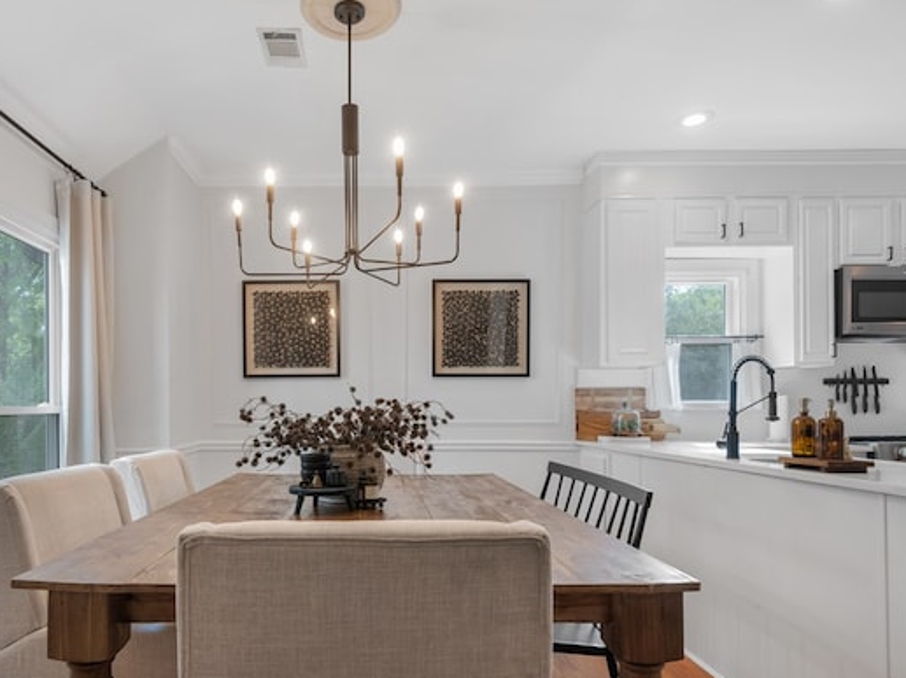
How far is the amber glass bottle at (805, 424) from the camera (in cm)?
218.9
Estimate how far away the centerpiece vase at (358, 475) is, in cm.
196.2
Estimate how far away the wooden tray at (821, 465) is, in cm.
201.2
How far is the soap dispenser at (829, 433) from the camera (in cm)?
206.1
